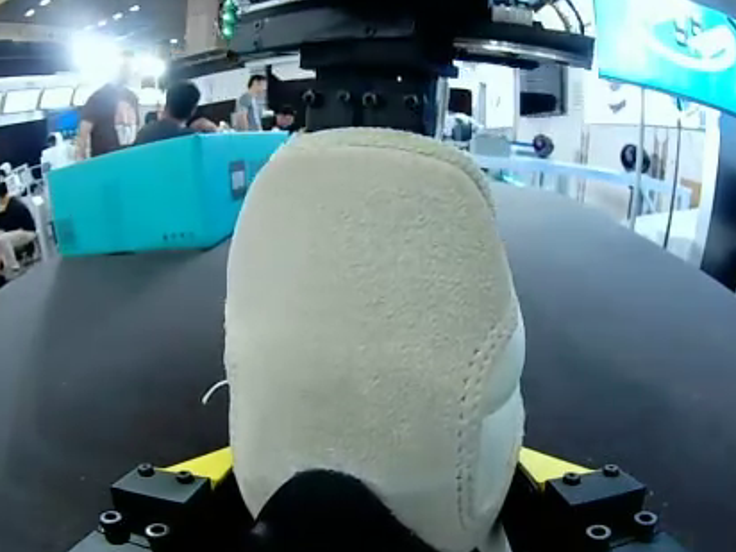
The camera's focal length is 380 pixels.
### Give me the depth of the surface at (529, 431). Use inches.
It's 6.0in away.

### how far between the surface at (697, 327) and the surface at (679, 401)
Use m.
Close to 0.132m.

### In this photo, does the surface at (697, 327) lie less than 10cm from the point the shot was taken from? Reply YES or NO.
NO.

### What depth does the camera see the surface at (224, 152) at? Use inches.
17.8in, roughly.

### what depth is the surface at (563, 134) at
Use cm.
Somewhere near 456.5cm.

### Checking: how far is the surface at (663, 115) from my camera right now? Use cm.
The camera is 251.6cm from the surface at (663, 115).

